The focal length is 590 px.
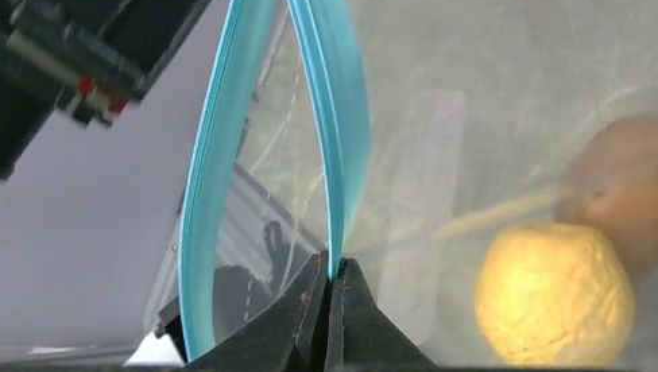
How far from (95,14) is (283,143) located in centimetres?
37.1

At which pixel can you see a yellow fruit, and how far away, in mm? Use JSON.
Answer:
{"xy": [553, 295], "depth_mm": 246}

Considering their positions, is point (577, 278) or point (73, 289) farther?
point (73, 289)

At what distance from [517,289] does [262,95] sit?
42.7 cm

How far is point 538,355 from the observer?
24.8 centimetres

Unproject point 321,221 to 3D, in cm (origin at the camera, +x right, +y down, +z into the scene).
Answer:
(-0.6, 3.3, 53.5)

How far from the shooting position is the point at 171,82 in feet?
2.079

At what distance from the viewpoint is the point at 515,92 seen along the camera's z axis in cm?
40.2

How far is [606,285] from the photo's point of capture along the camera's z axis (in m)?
0.245

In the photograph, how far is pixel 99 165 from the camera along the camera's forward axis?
0.634 meters

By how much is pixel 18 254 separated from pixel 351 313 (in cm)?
62.6

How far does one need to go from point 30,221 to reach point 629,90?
0.571 m

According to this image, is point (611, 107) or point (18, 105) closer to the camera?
point (18, 105)

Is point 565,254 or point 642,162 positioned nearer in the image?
point 565,254

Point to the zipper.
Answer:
(337, 90)

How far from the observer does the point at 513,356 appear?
25.6cm

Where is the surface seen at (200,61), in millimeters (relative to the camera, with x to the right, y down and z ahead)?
(-138, -134, 638)

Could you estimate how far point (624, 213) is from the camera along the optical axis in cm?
28.3

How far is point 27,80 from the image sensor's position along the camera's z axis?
21.7 centimetres
